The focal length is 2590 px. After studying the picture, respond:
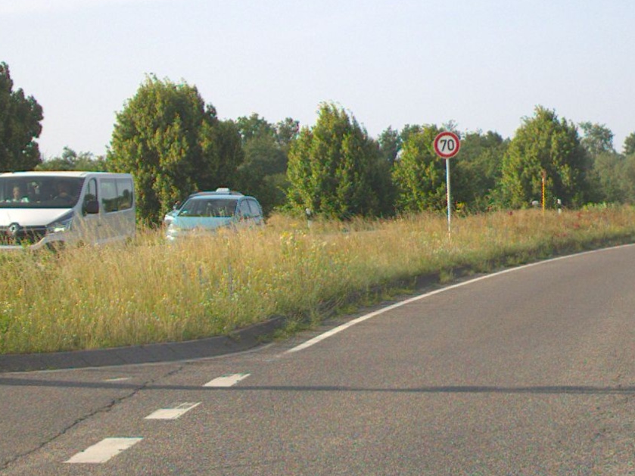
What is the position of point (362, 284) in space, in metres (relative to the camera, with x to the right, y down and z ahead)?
(0.63, 0.63, 35.80)

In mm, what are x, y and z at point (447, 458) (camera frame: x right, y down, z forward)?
(768, 1289, 15313)

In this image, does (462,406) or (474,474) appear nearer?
(474,474)

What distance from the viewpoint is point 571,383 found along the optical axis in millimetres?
21180

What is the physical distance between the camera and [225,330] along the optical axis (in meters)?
25.6

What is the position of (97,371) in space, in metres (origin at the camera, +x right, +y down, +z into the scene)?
(-1.87, 1.13, 22.15)

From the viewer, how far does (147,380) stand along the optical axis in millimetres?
21493

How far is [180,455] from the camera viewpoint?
50.9 feet

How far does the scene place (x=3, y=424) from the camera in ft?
57.2

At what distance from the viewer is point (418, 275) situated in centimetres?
4169

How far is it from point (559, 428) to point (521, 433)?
44cm

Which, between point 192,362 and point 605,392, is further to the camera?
point 192,362

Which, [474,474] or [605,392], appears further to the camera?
[605,392]

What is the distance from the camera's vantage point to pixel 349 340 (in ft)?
90.1

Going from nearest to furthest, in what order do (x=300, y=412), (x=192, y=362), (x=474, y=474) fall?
1. (x=474, y=474)
2. (x=300, y=412)
3. (x=192, y=362)

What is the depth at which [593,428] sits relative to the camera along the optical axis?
682 inches

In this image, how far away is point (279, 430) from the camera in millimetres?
17031

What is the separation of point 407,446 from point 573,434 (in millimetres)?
1316

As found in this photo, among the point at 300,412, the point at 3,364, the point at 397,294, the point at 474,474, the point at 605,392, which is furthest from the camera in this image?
the point at 397,294

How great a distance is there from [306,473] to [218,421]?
3.17 meters

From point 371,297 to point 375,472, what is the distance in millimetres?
19757

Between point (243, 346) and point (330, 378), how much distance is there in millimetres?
3657

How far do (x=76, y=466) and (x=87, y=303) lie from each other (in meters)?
9.11
